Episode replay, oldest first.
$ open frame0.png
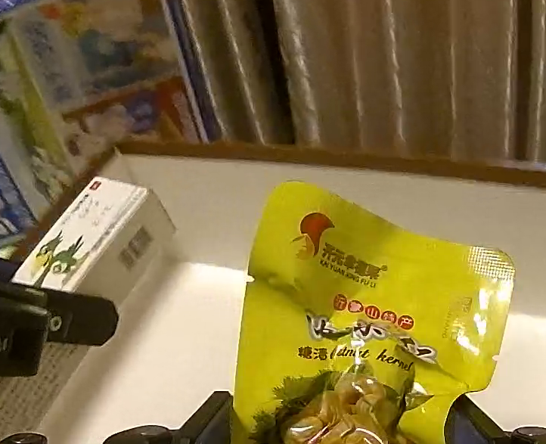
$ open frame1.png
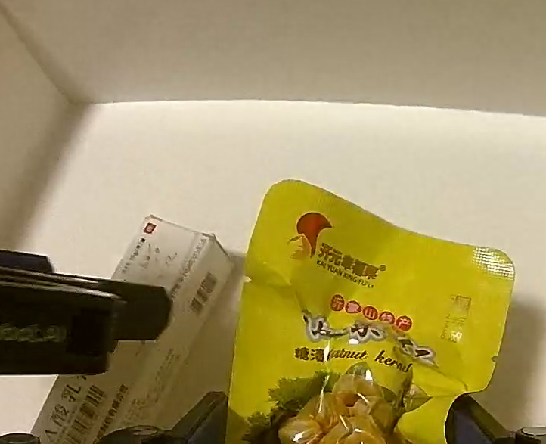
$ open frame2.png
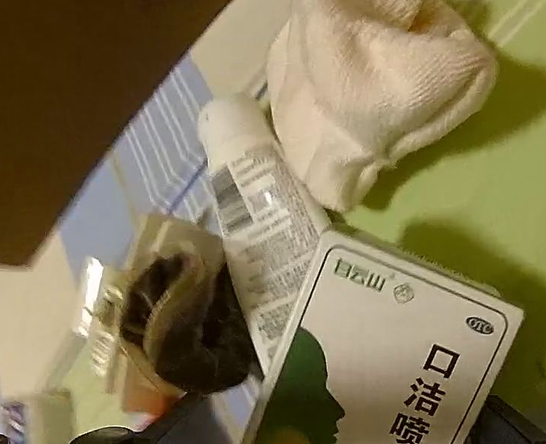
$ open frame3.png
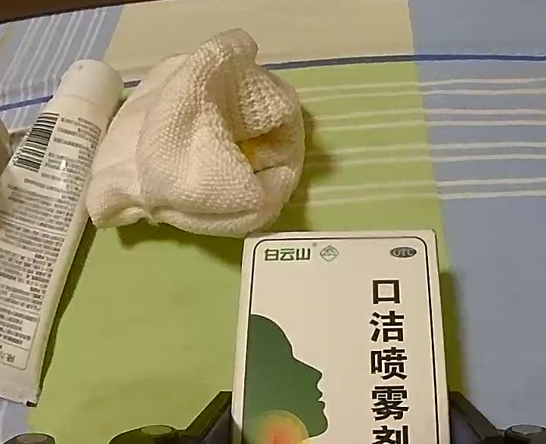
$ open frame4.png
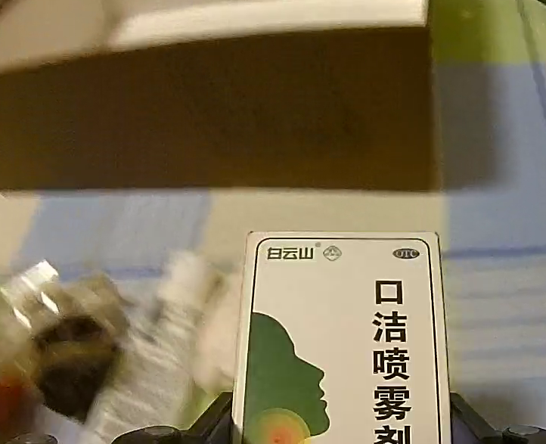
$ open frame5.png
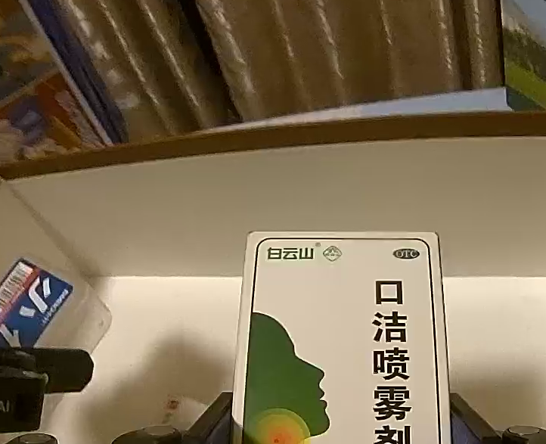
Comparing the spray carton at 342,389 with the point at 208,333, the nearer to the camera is the spray carton at 342,389.
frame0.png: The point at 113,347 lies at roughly 40cm from the camera.
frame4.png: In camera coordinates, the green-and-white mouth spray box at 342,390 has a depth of 12cm.
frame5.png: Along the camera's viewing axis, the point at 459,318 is 29cm out.
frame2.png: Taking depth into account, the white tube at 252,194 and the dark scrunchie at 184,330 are 6cm apart.
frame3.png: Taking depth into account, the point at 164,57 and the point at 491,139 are 15cm apart.
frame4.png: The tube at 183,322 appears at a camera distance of 29cm.
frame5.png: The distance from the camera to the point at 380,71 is 146cm.
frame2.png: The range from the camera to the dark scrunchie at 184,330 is 19cm.
